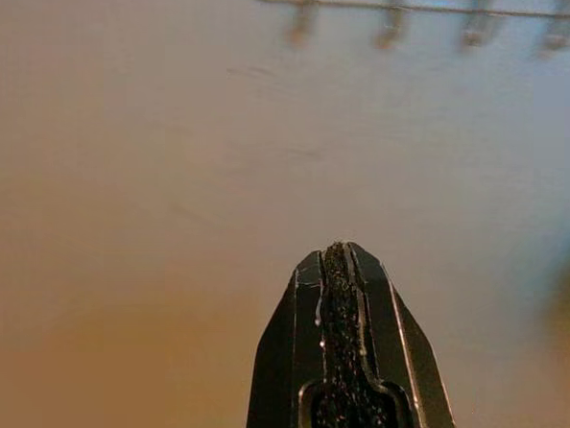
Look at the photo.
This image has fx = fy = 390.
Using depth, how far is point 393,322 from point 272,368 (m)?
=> 0.025
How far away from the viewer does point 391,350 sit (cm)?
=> 6.9
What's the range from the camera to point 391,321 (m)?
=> 0.075
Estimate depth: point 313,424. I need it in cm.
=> 6.1
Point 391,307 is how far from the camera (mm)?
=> 78
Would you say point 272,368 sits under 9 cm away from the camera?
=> yes
